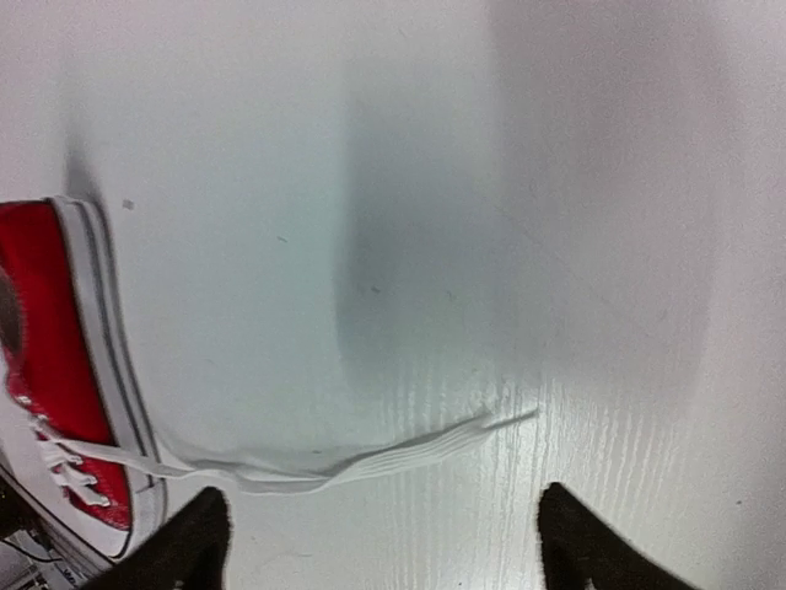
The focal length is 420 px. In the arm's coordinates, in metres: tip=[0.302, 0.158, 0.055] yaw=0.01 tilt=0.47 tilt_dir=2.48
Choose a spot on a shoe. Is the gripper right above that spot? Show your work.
Shoe: at (55, 357)
Spot straight below the gripper: (449, 411)
Error right in the image ≈ -0.191 m
Error up in the image ≈ 0.005 m
Image right, in the arm's axes = (cos(yaw), sin(yaw)) = (cos(0.01), sin(0.01)) = (1.000, 0.010)
Image up, in the arm's axes = (-sin(yaw), cos(yaw)) = (-0.010, 1.000)
Move = error right * image right + error up * image up = -0.191 * (1.000, 0.010) + 0.005 * (-0.010, 1.000) = (-0.191, 0.003) m
Goal = tip + move = (0.302, 0.158) + (-0.191, 0.003) = (0.111, 0.161) m
Length of the move = sqrt((-0.191)^2 + 0.003^2) = 0.191 m
Lined up (within 0.02 m)? 0.191 >= 0.02, so no
